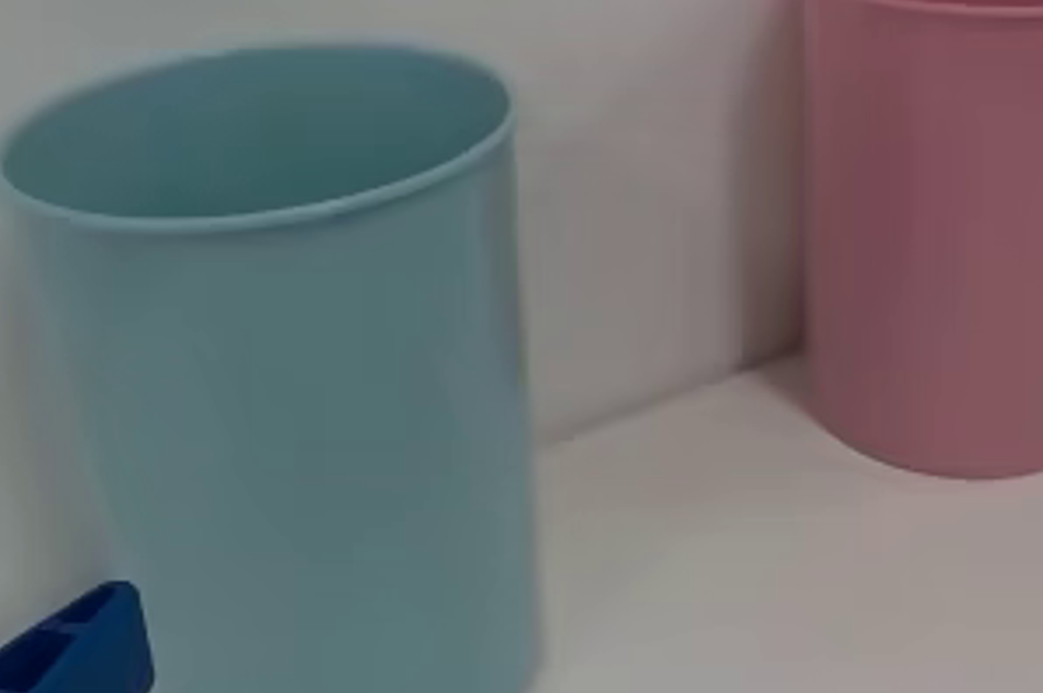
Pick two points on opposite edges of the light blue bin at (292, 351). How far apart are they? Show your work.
Physical size ≈ 13.5 cm
Edges: (96, 474), (519, 359)
Size in pixels = sqrt((519 - 96)^2 + (474 - 359)^2) = 438 px
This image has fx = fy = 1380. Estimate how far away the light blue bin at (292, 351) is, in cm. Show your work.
Distance from the camera = focal length * physical size / size in pixels = 1380 * 13.5 / 438 = 42.5 cm
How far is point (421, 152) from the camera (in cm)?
51.0
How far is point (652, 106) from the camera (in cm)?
62.3
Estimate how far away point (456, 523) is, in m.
0.448
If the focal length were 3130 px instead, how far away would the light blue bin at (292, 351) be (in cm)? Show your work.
Distance from the camera = focal length * physical size / size in pixels = 3130 * 13.5 / 438 = 96.5 cm
